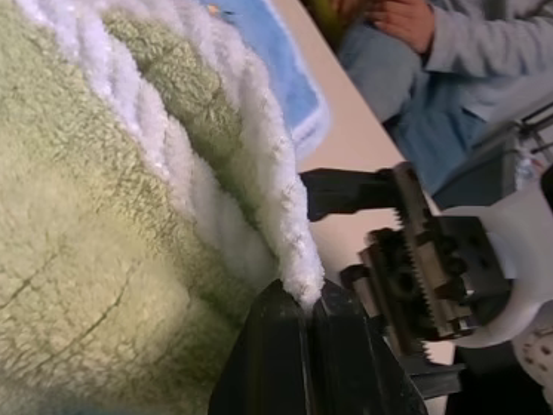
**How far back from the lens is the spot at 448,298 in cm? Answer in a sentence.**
The depth of the spot at 448,298 is 24.8 cm.

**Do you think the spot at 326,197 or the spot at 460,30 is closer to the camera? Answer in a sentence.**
Of the spot at 460,30 and the spot at 326,197, the one nearer the lens is the spot at 326,197.

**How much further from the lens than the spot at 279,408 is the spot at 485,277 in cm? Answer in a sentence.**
Along the optical axis, the spot at 485,277 is offset behind the spot at 279,408 by 14.0 cm.

